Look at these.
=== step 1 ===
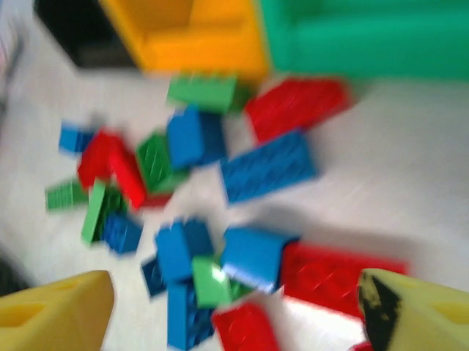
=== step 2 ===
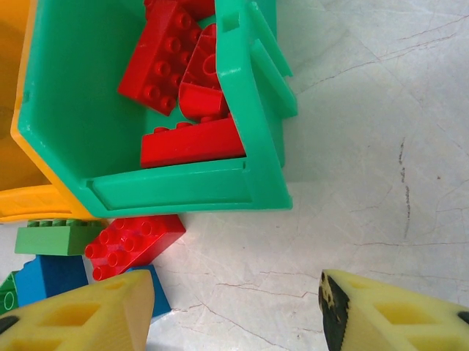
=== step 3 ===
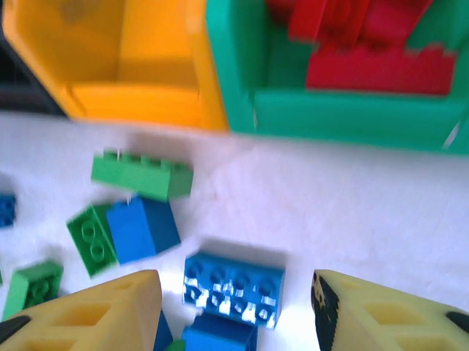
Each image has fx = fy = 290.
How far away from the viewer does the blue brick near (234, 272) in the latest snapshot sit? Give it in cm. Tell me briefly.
The blue brick near (234, 272) in the latest snapshot sits about 17.7 cm away.
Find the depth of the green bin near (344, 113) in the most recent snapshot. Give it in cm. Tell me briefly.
I'd estimate 13.3 cm.
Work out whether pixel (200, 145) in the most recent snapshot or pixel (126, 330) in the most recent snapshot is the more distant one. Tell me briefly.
Pixel (200, 145) in the most recent snapshot.
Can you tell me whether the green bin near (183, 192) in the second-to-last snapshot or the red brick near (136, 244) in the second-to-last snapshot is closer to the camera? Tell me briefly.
The green bin is closer to the camera.
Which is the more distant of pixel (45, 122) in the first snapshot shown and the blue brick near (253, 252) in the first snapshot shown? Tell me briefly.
Pixel (45, 122) in the first snapshot shown.
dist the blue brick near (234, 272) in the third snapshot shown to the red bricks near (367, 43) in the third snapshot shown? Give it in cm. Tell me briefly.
About 14.8 cm, straight-line.
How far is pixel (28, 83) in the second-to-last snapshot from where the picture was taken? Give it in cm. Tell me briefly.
Around 14.2 cm.
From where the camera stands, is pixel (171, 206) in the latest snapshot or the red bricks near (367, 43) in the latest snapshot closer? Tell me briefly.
The red bricks near (367, 43) in the latest snapshot is nearer.
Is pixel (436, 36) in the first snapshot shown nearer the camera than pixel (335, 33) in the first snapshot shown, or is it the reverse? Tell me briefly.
Pretty sure it's pixel (436, 36) in the first snapshot shown.
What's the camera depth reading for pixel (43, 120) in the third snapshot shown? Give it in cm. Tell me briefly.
The camera is 26.0 cm from pixel (43, 120) in the third snapshot shown.
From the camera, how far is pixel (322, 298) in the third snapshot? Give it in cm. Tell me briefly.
8.2 cm from the camera.
